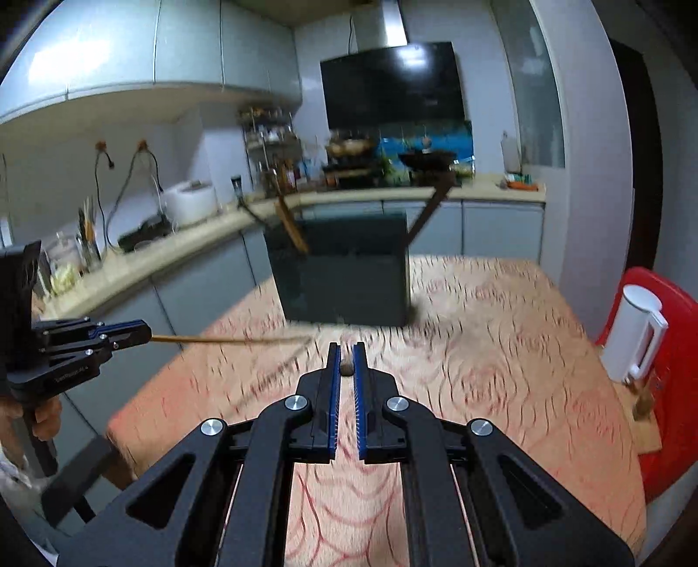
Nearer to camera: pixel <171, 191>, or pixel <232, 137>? Pixel <171, 191>.
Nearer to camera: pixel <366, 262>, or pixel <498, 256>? Pixel <366, 262>.
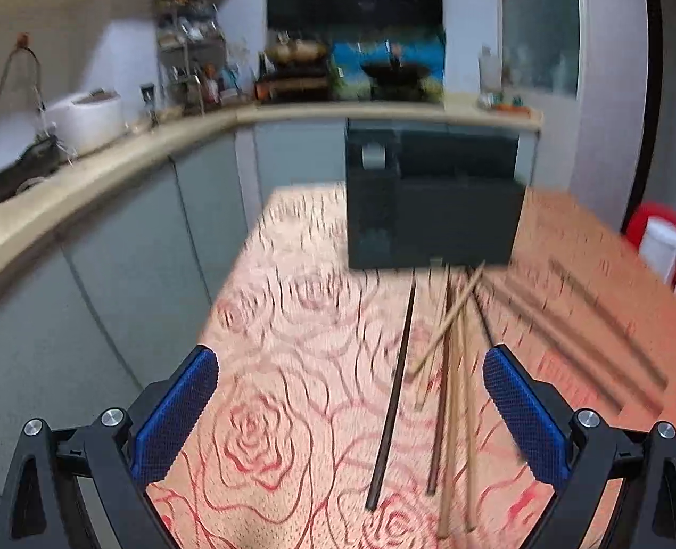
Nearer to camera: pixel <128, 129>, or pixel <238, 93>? Pixel <128, 129>.
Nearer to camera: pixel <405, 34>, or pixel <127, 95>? Pixel <127, 95>.
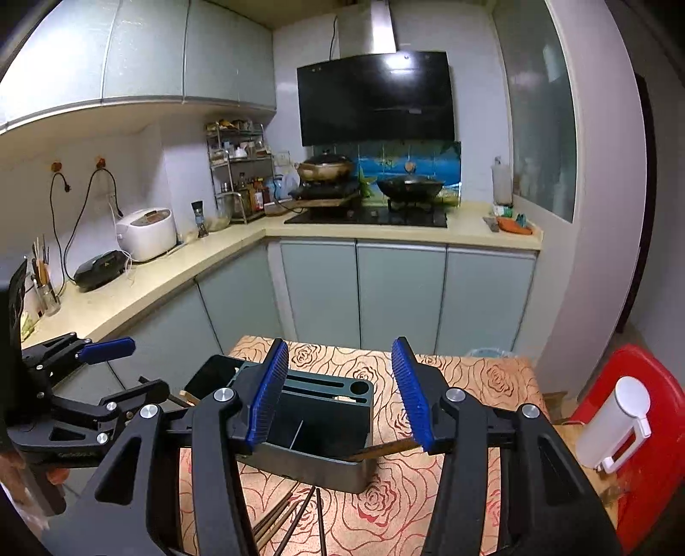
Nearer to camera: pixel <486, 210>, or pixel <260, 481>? Pixel <260, 481>.
